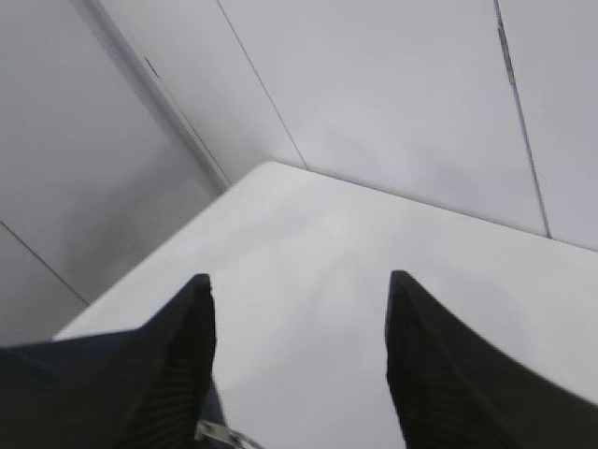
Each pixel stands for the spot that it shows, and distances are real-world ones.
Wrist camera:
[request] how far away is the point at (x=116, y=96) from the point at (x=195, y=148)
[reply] About 222mm apart.
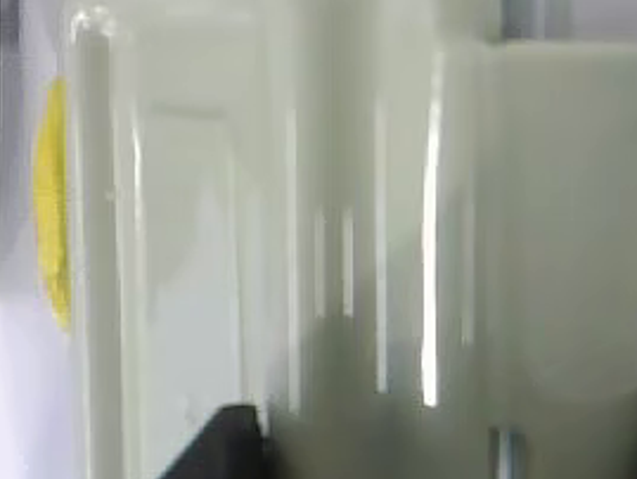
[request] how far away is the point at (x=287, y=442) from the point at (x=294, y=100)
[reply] About 30mm apart.
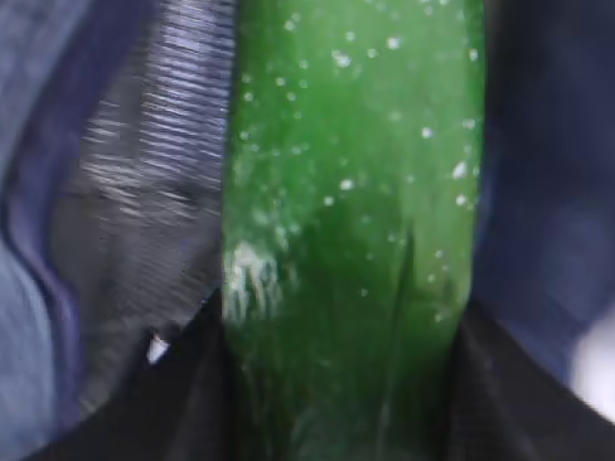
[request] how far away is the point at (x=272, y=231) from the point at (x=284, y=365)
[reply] About 19mm apart.
